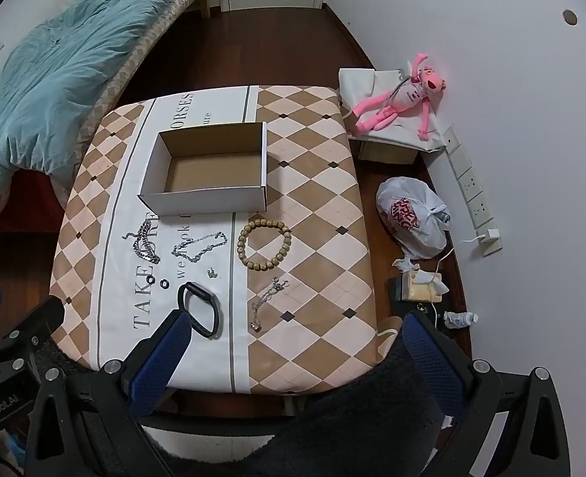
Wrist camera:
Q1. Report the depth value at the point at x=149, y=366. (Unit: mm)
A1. 68 mm from the camera.

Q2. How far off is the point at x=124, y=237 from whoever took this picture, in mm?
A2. It's 344 mm away.

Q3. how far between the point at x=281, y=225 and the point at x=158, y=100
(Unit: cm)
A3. I get 43.0 cm.

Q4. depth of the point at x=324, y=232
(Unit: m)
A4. Depth: 0.365 m.

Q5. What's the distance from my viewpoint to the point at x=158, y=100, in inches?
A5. It's roughly 18.0 in from the lens.

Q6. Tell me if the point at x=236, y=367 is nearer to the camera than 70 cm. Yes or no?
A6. Yes

